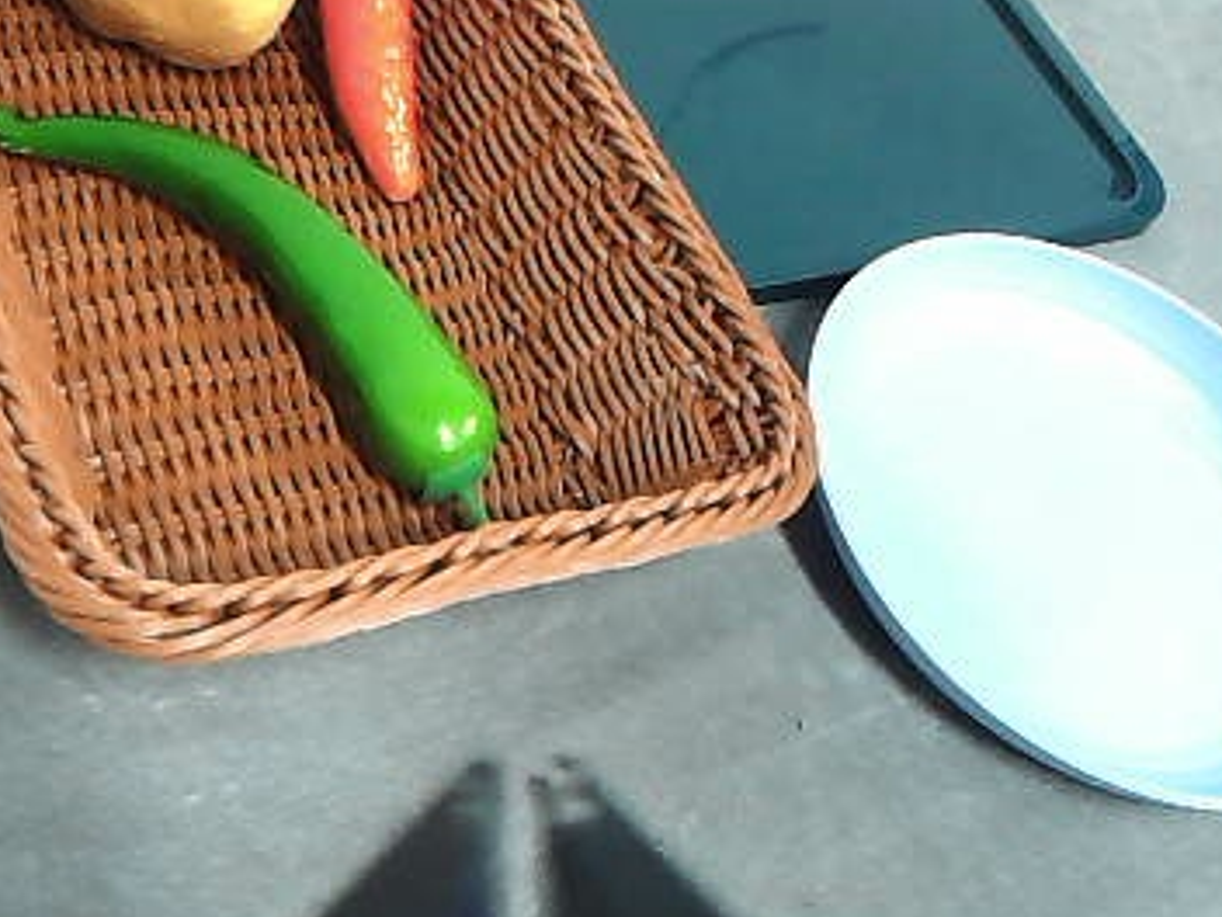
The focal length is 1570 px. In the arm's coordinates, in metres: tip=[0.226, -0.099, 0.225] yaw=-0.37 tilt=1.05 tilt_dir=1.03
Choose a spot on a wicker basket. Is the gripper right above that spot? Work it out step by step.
Wicker basket: at (50, 494)
Going straight down, the gripper lands: below the image
Offset right in the image ≈ -0.055 m
Offset up in the image ≈ 0.131 m
Image right, in the arm's axes = (cos(yaw), sin(yaw)) = (cos(-0.37), sin(-0.37)) = (0.932, -0.362)
Image up, in the arm's axes = (-sin(yaw), cos(yaw)) = (0.362, 0.932)
Move = offset right * image right + offset up * image up = -0.055 * (0.932, -0.362) + 0.131 * (0.362, 0.932) = (-0.004, 0.142) m
Target = tip + move = (0.226, -0.099) + (-0.004, 0.142) = (0.222, 0.043) m
Distance to move = sqrt((-0.004)^2 + 0.142^2) = 0.142 m
Lined up (within 0.02 m)? 0.142 >= 0.02, so no
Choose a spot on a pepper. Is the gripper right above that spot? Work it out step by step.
Pepper: at (282, 279)
Going straight down, the gripper lands: below the image
Offset right in the image ≈ -0.014 m
Offset up in the image ≈ 0.229 m
Image right, in the arm's axes = (cos(yaw), sin(yaw)) = (cos(-0.37), sin(-0.37)) = (0.932, -0.362)
Image up, in the arm's axes = (-sin(yaw), cos(yaw)) = (0.362, 0.932)
Move = offset right * image right + offset up * image up = -0.014 * (0.932, -0.362) + 0.229 * (0.362, 0.932) = (0.070, 0.218) m
Target = tip + move = (0.226, -0.099) + (0.070, 0.218) = (0.296, 0.119) m
Distance to move = sqrt(0.070^2 + 0.218^2) = 0.229 m
Lined up (within 0.02 m)? 0.229 >= 0.02, so no
